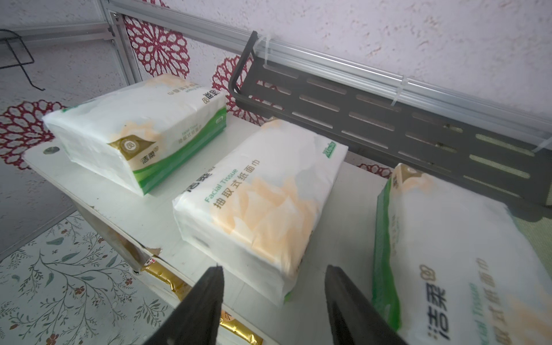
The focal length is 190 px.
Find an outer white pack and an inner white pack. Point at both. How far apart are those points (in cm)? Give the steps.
Outer white pack: pixel (248, 211), depth ≈ 11.7 cm
Inner white pack: pixel (135, 132), depth ≈ 15.5 cm
Offset in the image plane ≈ 10.9 cm
Depth offset = 15.5 − 11.7 = 3.8 cm
Distance = √(offset in the image plane² + depth offset²) = √(10.9² + 3.8²) = 11.5 cm
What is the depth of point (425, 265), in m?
0.107
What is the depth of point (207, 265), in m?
0.147
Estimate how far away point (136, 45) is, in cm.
53.5
